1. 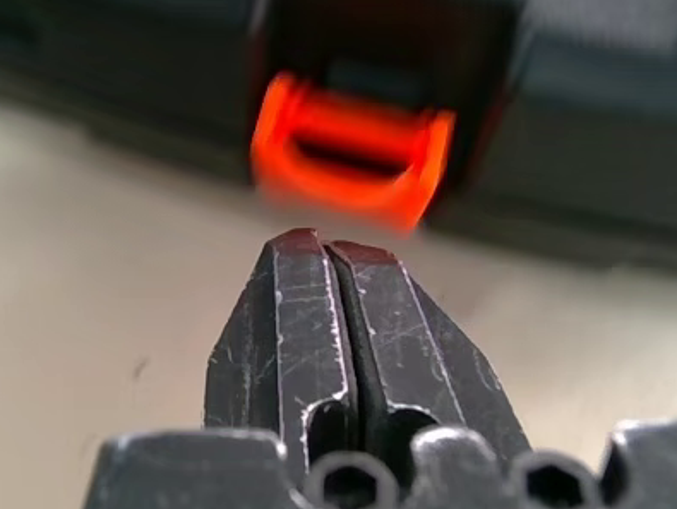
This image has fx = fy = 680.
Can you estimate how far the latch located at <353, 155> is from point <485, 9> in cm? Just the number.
2.9

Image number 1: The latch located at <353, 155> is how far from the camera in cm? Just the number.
10.9

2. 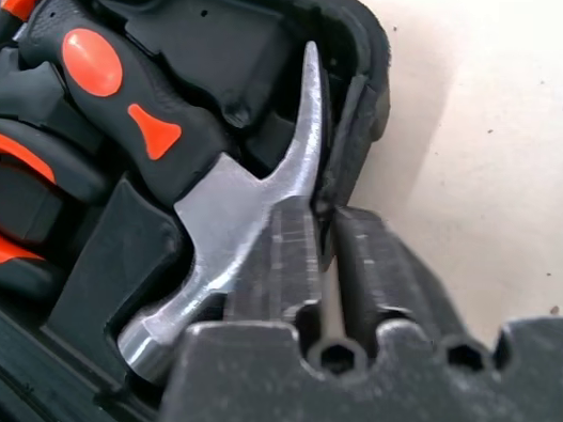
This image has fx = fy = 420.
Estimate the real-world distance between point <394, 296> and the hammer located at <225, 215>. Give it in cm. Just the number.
5.8

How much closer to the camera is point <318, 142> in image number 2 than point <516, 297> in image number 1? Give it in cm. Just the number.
3.9

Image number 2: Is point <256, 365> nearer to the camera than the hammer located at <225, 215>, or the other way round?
point <256, 365>

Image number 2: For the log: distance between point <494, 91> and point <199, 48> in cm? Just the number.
9.2

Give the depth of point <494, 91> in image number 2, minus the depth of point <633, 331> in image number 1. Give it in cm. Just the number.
-2.0

